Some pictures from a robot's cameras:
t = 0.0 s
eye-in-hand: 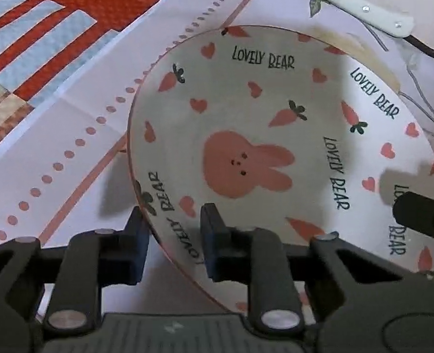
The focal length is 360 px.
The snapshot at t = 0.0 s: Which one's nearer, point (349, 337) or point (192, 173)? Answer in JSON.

{"result": "point (349, 337)"}

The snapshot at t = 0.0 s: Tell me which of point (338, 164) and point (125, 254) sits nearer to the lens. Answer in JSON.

{"result": "point (125, 254)"}

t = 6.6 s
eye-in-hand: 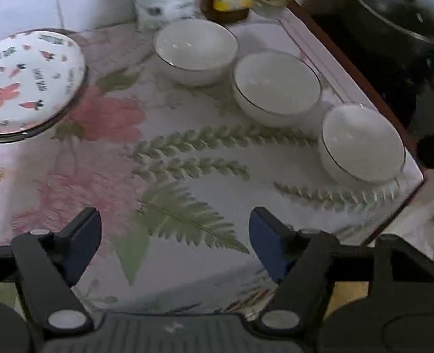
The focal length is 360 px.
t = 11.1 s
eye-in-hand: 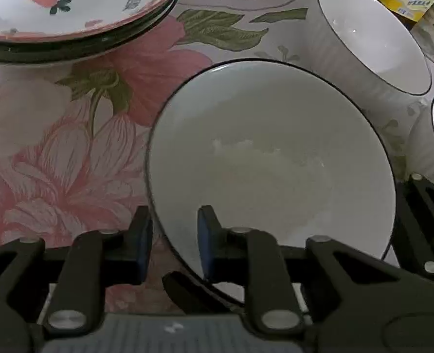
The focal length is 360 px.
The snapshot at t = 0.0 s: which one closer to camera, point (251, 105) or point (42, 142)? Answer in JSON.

{"result": "point (42, 142)"}

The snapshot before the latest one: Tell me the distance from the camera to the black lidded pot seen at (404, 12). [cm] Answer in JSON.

{"result_cm": 52.8}

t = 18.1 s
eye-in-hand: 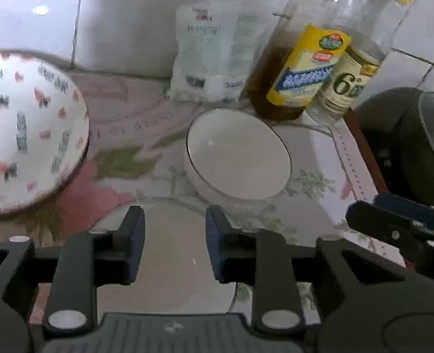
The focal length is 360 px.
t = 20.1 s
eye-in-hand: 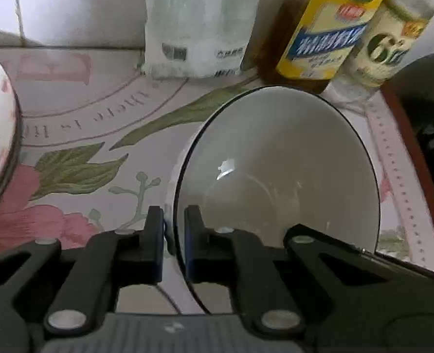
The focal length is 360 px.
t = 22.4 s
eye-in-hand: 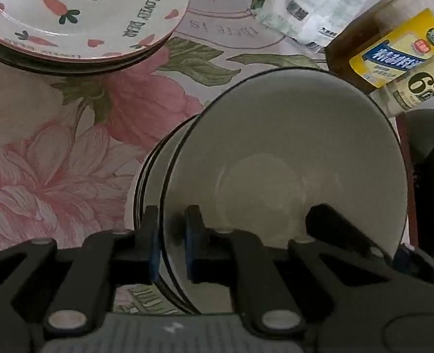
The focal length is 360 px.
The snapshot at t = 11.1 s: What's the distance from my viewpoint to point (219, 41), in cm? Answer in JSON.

{"result_cm": 26.4}

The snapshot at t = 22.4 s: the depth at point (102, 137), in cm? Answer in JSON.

{"result_cm": 24.1}

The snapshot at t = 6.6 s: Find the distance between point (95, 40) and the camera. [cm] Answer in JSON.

{"result_cm": 55.2}

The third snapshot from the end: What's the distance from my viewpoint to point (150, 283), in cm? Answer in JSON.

{"result_cm": 33.3}

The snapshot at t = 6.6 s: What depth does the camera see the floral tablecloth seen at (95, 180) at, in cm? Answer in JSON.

{"result_cm": 42.4}

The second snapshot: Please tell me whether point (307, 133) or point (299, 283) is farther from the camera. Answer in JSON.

{"result": "point (307, 133)"}

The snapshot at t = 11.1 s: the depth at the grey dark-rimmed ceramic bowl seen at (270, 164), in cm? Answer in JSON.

{"result_cm": 19.4}

